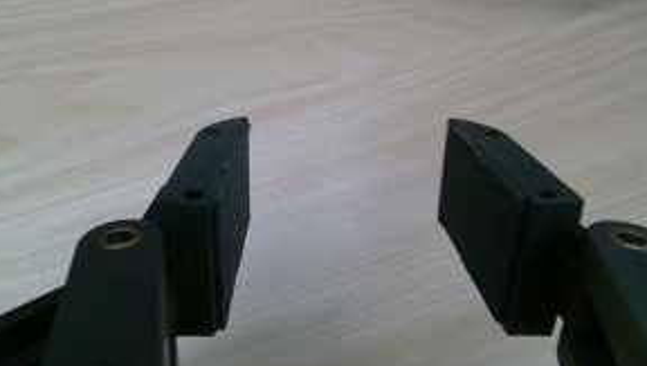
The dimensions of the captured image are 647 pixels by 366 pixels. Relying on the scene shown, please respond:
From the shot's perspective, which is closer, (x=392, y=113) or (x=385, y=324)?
(x=385, y=324)

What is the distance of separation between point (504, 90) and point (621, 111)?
0.045 metres

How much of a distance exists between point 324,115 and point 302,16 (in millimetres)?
52

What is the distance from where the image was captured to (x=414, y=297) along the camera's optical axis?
0.144 metres

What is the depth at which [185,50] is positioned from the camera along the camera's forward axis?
184 mm

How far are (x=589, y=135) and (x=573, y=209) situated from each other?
12.3 centimetres

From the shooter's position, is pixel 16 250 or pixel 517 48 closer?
pixel 16 250

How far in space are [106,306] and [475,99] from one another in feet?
0.512

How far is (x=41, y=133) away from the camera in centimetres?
16.1

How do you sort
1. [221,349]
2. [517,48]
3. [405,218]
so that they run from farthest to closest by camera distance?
[517,48], [405,218], [221,349]

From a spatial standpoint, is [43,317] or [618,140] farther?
[618,140]

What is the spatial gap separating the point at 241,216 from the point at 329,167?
0.215 feet

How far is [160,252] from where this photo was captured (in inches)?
2.80

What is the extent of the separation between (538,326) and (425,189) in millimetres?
82

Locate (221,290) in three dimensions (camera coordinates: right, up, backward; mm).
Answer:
(-18, -19, -85)

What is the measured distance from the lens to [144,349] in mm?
55

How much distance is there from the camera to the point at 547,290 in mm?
80

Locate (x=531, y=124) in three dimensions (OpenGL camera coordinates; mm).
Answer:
(77, 22, -180)

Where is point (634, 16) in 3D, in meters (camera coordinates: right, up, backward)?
(0.140, 0.075, -0.217)

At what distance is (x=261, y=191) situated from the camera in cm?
15.7

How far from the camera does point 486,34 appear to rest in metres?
0.202

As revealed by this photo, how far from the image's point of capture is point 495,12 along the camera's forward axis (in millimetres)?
210

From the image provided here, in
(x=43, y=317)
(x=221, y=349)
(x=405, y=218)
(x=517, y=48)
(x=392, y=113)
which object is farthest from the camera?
(x=517, y=48)
